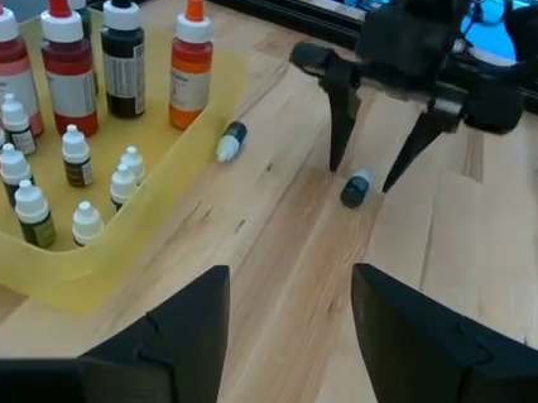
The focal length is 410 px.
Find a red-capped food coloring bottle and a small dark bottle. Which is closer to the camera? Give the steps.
Red-capped food coloring bottle: at (65, 46), depth ≈ 29.4 cm
Small dark bottle: at (123, 33), depth ≈ 32.5 cm
Depths: 29.4 < 32.5
Answer: red-capped food coloring bottle
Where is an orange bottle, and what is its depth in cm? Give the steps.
Pixel: (193, 47)
Endpoints: (171, 55), (212, 57)
Apparent size = √((212 - 171)² + (57 - 55)²) = 41 px
Actual size ≈ 3.3 cm
Depth = focal length × actual size / apparent size = 410 × 3.3 / 41 = 33.0 cm
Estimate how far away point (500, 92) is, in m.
0.291
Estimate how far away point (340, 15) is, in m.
0.631
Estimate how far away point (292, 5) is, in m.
0.640
